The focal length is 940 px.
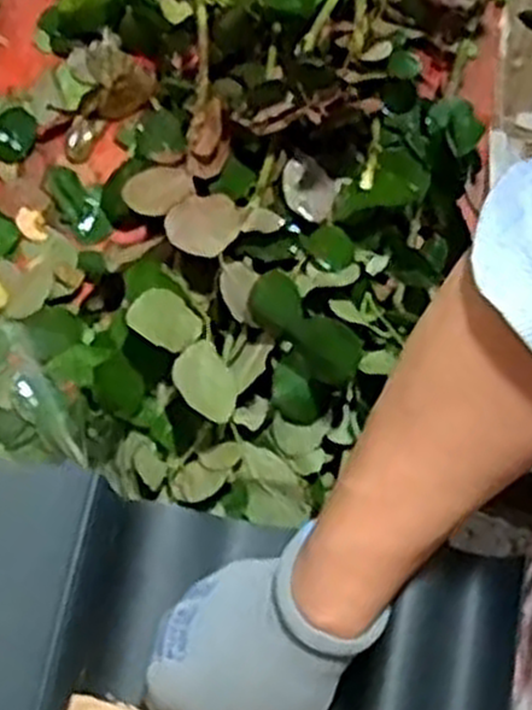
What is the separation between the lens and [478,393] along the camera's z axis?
1.135 feet

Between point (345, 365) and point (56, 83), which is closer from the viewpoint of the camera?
point (345, 365)

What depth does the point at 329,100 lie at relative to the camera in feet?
1.913

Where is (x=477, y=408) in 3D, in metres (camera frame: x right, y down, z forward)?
(0.079, 0.020, 0.349)

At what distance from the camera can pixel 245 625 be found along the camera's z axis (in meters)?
0.424

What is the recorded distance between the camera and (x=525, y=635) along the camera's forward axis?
1.389 ft

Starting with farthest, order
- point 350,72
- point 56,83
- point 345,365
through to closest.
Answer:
point 56,83, point 350,72, point 345,365

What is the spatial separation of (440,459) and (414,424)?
0.017 meters

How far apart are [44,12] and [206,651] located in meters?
0.515

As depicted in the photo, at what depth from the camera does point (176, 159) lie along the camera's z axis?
60.6cm

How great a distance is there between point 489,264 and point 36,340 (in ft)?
1.265

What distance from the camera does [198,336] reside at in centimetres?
54.4

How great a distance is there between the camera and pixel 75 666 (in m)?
0.506

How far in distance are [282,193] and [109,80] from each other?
0.198m

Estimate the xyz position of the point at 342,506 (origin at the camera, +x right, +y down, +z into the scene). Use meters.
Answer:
(0.031, 0.062, 0.380)

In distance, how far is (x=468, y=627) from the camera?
468 millimetres

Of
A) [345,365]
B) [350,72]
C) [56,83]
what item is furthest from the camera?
[56,83]

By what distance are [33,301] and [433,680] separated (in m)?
0.361

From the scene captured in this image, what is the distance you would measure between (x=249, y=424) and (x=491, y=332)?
0.228 meters

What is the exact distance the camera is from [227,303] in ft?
1.781

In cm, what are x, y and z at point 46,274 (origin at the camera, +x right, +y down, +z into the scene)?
(-14.9, -5.4, 64.8)
